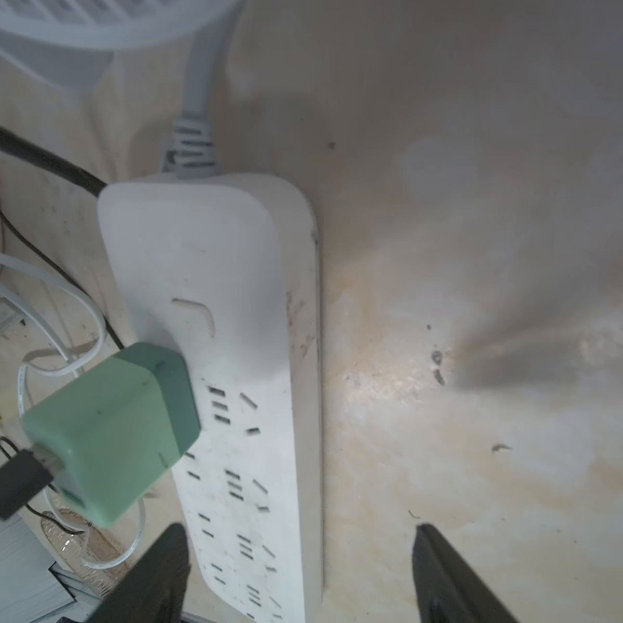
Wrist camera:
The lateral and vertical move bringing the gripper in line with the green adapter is 6 cm left and 1 cm up.
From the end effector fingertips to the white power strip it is 8 cm.
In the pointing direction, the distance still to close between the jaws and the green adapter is 2 cm.
